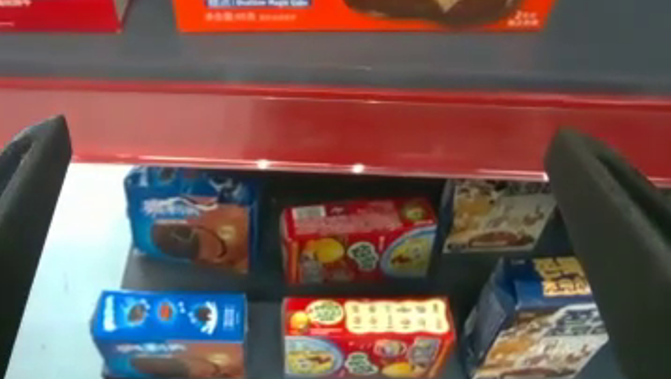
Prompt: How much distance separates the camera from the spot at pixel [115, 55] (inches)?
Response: approx. 10.2 inches

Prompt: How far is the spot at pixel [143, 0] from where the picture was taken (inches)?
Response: approx. 11.1 inches

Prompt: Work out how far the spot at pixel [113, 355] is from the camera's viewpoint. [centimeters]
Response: approx. 52.1 centimeters

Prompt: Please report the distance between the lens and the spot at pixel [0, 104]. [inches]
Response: approx. 10.0 inches

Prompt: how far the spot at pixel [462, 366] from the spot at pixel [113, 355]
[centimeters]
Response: approx. 31.8 centimeters

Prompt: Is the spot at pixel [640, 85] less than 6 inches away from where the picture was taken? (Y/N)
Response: N

